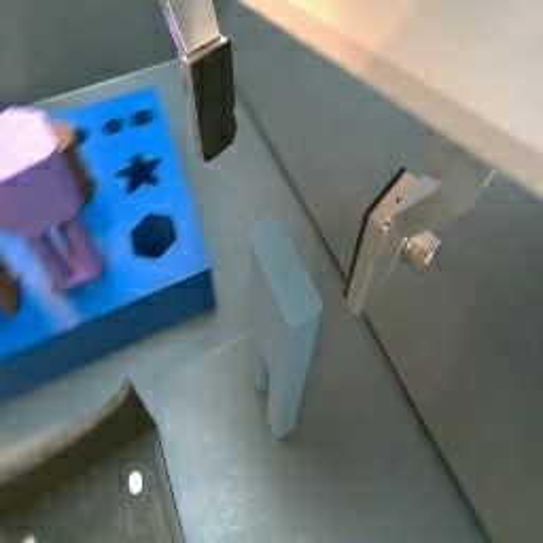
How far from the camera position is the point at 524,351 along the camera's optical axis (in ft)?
0.78

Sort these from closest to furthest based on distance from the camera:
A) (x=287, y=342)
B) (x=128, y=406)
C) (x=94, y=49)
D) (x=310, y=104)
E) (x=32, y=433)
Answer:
(x=287, y=342)
(x=128, y=406)
(x=32, y=433)
(x=310, y=104)
(x=94, y=49)

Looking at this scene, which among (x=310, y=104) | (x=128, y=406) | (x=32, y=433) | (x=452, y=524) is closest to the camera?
(x=128, y=406)

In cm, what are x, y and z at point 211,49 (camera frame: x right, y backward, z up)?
(-2.0, -12.3, 6.2)

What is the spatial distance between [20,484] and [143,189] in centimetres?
20.8

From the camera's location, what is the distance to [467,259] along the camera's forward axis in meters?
0.27

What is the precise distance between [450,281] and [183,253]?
232 mm

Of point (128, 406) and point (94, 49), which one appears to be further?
point (94, 49)

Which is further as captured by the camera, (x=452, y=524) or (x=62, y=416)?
(x=62, y=416)

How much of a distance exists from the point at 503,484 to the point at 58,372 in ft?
1.20

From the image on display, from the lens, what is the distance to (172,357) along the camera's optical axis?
310 millimetres

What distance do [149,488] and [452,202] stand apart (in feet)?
0.85

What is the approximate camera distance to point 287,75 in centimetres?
42.5

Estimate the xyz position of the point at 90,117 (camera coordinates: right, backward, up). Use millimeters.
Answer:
(-204, -382, 134)

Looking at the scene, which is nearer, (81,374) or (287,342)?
(287,342)

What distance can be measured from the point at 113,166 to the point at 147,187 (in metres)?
0.05

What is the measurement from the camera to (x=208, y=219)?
38.5cm

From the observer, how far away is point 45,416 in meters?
0.28

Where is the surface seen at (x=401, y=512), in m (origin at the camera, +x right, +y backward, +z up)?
(0.107, -0.257, -0.142)

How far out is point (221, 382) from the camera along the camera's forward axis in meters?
0.30

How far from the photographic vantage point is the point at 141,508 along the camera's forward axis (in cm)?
24.9

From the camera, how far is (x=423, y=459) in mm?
275

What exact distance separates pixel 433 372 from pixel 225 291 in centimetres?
20.0
